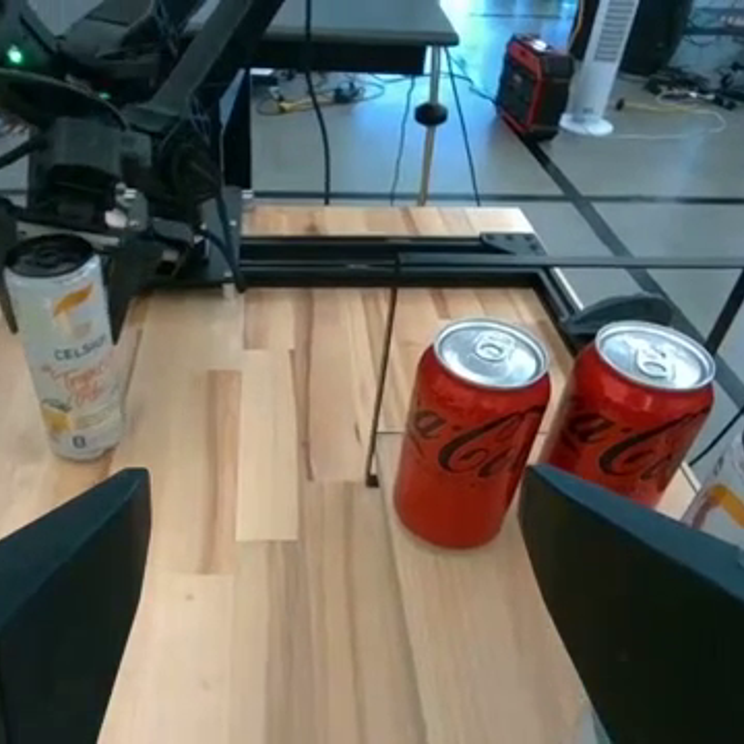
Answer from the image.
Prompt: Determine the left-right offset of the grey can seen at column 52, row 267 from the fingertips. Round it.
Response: Left by 0.15 metres

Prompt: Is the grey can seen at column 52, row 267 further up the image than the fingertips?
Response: Yes

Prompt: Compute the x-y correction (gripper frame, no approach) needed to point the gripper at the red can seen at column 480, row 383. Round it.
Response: Right by 0.08 metres, down by 0.06 metres

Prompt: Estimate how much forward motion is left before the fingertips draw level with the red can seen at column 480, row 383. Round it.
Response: About 0.19 metres

